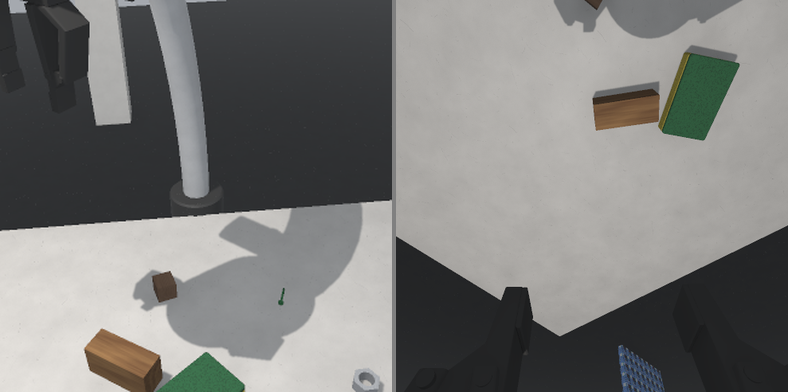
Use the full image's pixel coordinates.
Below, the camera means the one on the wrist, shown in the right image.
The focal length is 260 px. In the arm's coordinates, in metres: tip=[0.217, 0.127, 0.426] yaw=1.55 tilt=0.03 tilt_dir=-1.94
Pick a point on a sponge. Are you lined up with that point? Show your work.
Sponge: pixel (696, 96)
Going straight down, the gripper lands at: (587, 102)
Error right in the image ≈ 0.135 m
Error up in the image ≈ 0.012 m
Image right, in the arm's axes = (cos(yaw), sin(yaw)) = (cos(1.55), sin(1.55)) = (0.021, 1.000)
Image up, in the arm's axes = (-sin(yaw), cos(yaw)) = (-1.000, 0.021)
Move = error right × image right + error up × image up = 0.135 × (0.021, 1.000) + 0.012 × (-1.000, 0.021) = (-0.009, 0.135) m
New position = tip + move = (0.217, 0.127) + (-0.009, 0.135) = (0.208, 0.262) m
Distance to move = √((-0.009)² + 0.135²) = 0.135 m
Lined up (within 0.02 m)? 0.135 ≥ 0.02, so no
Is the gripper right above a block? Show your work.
Block: pixel (626, 109)
Going straight down, the gripper lands at: (587, 102)
Error right in the image ≈ 0.047 m
Error up in the image ≈ 0.000 m
Image right, in the arm's axes = (cos(yaw), sin(yaw)) = (cos(1.55), sin(1.55)) = (0.021, 1.000)
Image up, in the arm's axes = (-sin(yaw), cos(yaw)) = (-1.000, 0.021)
Move = error right × image right + error up × image up = 0.047 × (0.021, 1.000) + 0.000 × (-1.000, 0.021) = (0.001, 0.047) m
New position = tip + move = (0.217, 0.127) + (0.001, 0.047) = (0.218, 0.174) m
Distance to move = √(0.001² + 0.047²) = 0.047 m
Lined up (within 0.02 m)? 0.047 ≥ 0.02, so no
